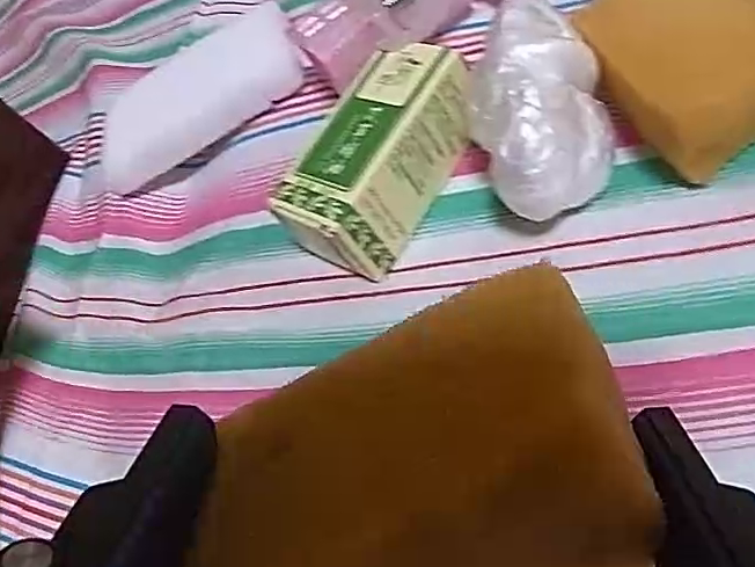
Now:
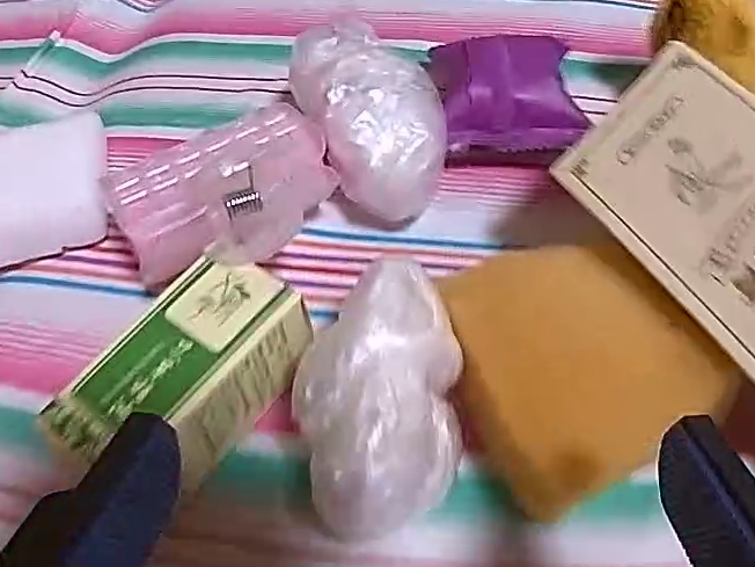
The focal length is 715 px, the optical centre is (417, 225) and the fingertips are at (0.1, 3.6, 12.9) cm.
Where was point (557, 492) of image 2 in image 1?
[697, 139]
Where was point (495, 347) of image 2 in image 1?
[618, 42]
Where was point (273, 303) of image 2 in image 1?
[438, 61]
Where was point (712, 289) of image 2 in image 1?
out of view
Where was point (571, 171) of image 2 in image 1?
out of view
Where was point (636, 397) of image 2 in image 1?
[744, 51]
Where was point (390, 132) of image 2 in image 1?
out of view
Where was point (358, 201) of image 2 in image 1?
out of view
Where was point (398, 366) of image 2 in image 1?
[537, 65]
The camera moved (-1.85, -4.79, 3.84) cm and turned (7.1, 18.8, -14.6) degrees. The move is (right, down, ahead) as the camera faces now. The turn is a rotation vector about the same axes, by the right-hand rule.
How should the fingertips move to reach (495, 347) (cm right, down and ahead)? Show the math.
In image 1: (618, 42)
Lens distortion: small
Corrected for the turn = (618, 42) rotated by (-7.1, -18.8, 14.6) degrees = (405, 163)
Disparity in y = 163 - 347 = -184 px
Pixels from centre = 163 - 225 = -62 px
Depth = (focal length · move down - pixels from centre · move ahead) / disparity = (715 · (-4.79) - (-62) · 3.84) / (-184) = (-3424.85 - (-238.08)) / (-184) = -3186.77 / (-184) = 17.3 cm
Right of the camera = (x - centre x) · depth / focal length = (495 - 417) · 17.3 / 715 = 1.9 cm
Down from the camera = (y - centre y) · depth / focal length = (347 - 225) · 17.3 / 715 = 3.0 cm
Offset = (right, down, depth) - fingertips = (1.9, 3.0, 17.3) - (0.1, 3.6, 12.9) = (1.8, -0.6, 4.4) cm
If I closed now, would that point be between the fingertips? no
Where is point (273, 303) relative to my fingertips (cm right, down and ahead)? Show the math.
In image 1: (438, 61)
Lens distortion: small
Corrected for the turn = (438, 61) rotated by (-7.1, -18.8, 14.6) degrees = (232, 128)
Disparity in y = 128 - 303 = -175 px
Pixels from centre = 128 - 225 = -97 px
Depth = (focal length · move down - pixels from centre · move ahead) / disparity = (715 · (-4.79) - (-97) · 3.84) / (-175) = (-3424.85 - (-372.48)) / (-175) = -3052.37 / (-175) = 17.4 cm
Right of the camera = (x - centre x) · depth / focal length = (273 - 417) · 17.4 / 715 = -3.5 cm
Down from the camera = (y - centre y) · depth / focal length = (303 - 225) · 17.4 / 715 = 1.9 cm
Offset = (right, down, depth) - fingertips = (-3.5, 1.9, 17.4) - (0.1, 3.6, 12.9) = (-3.6, -1.7, 4.5) cm
If I closed now, would that point be between the fingertips? no
